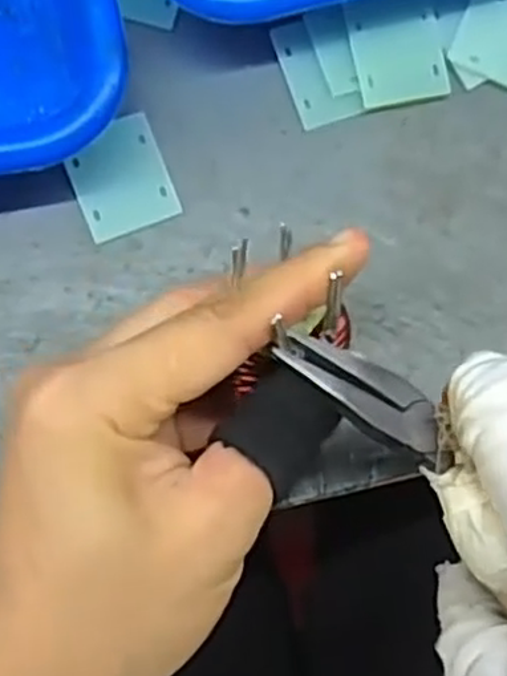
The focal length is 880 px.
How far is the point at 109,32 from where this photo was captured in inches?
10.16

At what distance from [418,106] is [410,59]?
0.015m

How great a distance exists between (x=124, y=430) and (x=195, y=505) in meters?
0.024

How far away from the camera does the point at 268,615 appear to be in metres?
0.457

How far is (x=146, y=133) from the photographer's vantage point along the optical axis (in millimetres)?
283

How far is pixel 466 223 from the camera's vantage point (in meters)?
0.283

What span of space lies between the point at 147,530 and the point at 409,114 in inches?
6.48

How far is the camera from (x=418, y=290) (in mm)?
280

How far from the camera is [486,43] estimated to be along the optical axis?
0.287 meters

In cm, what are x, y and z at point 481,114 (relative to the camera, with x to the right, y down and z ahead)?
(7.5, -7.3, 28.7)

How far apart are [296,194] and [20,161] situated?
8.5 cm

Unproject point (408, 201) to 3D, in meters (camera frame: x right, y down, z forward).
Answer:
(0.050, -0.044, 0.283)

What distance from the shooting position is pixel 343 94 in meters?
0.285

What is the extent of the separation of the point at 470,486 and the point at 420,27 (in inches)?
6.17

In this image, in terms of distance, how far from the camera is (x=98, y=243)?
0.910ft

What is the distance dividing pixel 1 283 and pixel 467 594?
166 millimetres

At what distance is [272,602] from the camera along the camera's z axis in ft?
1.510

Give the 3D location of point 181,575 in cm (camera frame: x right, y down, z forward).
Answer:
(-1.6, 5.3, 19.4)
